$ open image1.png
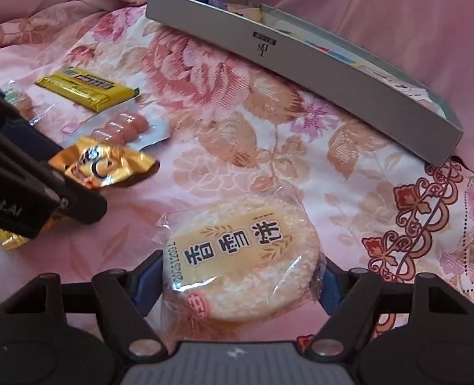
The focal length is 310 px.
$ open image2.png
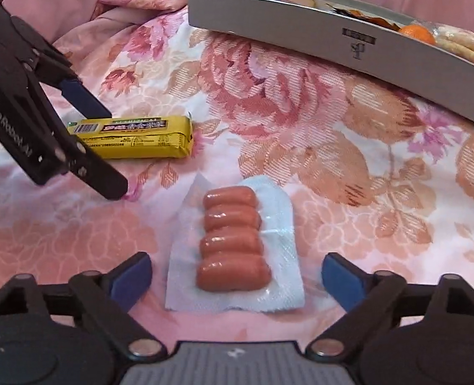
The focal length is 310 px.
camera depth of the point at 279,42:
217 mm
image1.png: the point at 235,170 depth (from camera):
244 mm
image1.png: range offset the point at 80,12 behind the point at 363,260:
162 mm
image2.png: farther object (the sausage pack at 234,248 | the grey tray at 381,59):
the grey tray
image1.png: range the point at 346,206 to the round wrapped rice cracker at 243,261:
145 mm
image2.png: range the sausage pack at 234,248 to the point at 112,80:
240 mm
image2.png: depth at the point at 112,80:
290 mm
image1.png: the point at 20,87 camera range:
246 mm
